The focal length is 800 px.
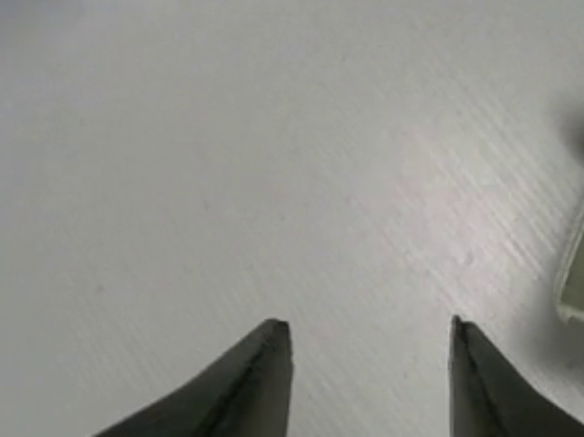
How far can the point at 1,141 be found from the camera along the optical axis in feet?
1.368

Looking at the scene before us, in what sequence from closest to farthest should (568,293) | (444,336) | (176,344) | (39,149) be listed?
1. (568,293)
2. (444,336)
3. (176,344)
4. (39,149)

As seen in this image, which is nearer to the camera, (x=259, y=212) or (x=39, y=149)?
(x=259, y=212)

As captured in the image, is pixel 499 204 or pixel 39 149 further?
pixel 39 149

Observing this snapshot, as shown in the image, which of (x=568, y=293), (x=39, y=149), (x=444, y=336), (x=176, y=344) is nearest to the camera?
(x=568, y=293)

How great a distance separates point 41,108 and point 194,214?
0.322 ft

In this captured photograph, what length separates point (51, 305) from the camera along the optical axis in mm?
390

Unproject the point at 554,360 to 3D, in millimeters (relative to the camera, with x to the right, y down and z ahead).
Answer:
(115, 63, 337)

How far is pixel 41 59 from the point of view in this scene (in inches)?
16.69

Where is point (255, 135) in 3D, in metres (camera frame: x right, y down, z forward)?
(-0.016, -0.040, 0.391)

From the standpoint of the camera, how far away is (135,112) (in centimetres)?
40.6

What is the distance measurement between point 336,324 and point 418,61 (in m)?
0.132

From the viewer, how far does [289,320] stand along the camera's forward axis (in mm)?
366

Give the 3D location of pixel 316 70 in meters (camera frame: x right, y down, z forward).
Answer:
(0.013, -0.072, 0.393)

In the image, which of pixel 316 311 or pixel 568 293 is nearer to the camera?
pixel 568 293

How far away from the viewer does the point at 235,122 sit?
1.295 feet

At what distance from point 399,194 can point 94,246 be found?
0.147 meters

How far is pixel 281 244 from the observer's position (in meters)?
0.375

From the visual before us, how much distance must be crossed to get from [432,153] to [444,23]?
0.219 feet

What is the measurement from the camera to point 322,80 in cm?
39.1

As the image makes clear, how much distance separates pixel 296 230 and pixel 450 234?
0.236 ft

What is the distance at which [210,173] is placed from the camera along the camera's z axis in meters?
0.391

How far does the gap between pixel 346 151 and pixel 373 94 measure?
3.1 cm
